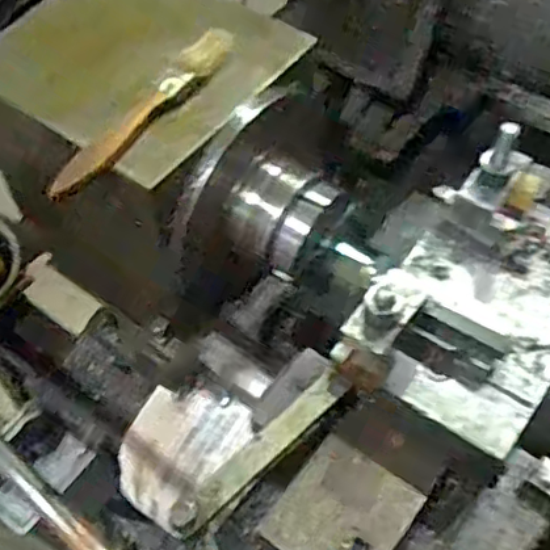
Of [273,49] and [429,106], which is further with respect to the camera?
[429,106]

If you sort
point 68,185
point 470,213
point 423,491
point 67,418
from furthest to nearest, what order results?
point 67,418, point 470,213, point 423,491, point 68,185

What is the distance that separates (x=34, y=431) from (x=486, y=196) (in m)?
0.450

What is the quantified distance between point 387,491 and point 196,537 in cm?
11.5

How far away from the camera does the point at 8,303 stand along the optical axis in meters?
0.714

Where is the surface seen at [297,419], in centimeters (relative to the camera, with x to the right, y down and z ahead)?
(1.3, 8.7, 45.3)

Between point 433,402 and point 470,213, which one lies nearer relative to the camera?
point 433,402

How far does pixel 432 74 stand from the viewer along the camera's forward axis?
2.280 feet

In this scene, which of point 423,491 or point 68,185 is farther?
point 423,491

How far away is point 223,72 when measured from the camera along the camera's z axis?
0.451 m

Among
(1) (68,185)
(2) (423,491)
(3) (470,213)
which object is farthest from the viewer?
(3) (470,213)

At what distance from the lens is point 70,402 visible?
691 millimetres

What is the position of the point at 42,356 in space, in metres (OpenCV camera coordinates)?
(-0.237, 0.083, 0.760)

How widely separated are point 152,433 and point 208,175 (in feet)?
0.927

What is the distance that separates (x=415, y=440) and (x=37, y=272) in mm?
415

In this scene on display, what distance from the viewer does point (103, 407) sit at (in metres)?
0.692

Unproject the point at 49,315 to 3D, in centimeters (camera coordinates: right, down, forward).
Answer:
(-22.6, 4.1, 74.5)

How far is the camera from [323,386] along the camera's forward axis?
46.7cm

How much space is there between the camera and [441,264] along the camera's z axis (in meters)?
0.487

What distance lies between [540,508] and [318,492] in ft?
0.441

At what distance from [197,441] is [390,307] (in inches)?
11.01

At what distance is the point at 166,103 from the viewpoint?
434 millimetres

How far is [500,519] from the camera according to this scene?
456 mm
